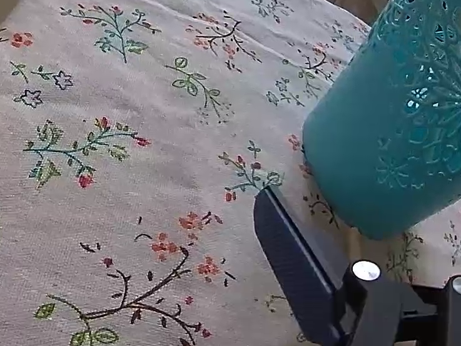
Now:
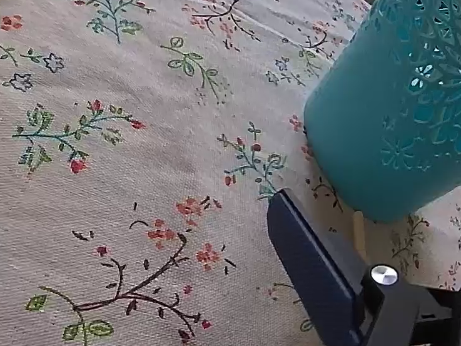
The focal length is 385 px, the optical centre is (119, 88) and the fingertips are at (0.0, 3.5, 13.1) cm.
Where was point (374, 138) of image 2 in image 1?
[370, 157]
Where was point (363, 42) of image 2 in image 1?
[360, 65]
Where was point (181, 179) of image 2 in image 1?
[184, 195]
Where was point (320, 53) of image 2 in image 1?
[319, 74]
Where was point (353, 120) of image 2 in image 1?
[350, 140]
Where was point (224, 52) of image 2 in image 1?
[227, 73]
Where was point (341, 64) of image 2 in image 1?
[340, 85]
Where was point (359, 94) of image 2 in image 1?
[357, 115]
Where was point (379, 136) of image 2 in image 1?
[375, 155]
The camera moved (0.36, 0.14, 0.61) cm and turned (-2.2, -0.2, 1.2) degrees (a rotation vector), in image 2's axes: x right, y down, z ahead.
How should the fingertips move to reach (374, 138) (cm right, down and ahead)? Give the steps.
Match in image 1: (370, 157)
Lens distortion: too large to triangulate
Estimated depth ≈ 15.0 cm
Right of the camera ≈ 11.9 cm
Down from the camera ≈ 2.3 cm
Offset = (right, down, depth) - fingertips = (11.9, 2.3, 15.0) - (0.0, 3.5, 13.1) = (11.9, -1.2, 1.9) cm
Between the fingers? no
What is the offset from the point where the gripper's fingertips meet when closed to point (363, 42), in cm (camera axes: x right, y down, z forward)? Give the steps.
Match in image 1: (360, 65)
Lens distortion: too large to triangulate
Estimated depth ≈ 16.1 cm
Right of the camera ≈ 11.9 cm
Down from the camera ≈ -2.3 cm
Offset = (right, down, depth) - fingertips = (11.9, -2.3, 16.1) - (0.0, 3.5, 13.1) = (11.9, -5.8, 3.0) cm
Between the fingers? no
